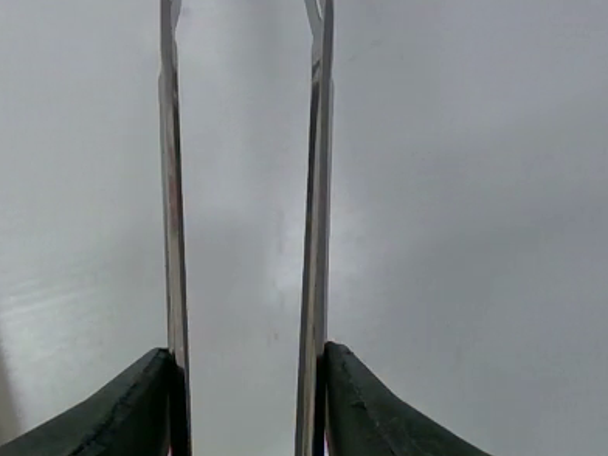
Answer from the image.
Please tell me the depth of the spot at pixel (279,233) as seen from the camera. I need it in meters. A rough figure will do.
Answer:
0.25
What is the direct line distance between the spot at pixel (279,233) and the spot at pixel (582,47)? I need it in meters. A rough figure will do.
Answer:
0.15
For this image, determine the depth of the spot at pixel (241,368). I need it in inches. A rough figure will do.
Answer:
10
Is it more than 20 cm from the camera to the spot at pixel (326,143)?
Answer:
Yes.
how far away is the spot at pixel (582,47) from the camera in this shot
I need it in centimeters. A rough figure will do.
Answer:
28
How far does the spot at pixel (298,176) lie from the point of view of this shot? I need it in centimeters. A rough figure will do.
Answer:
26
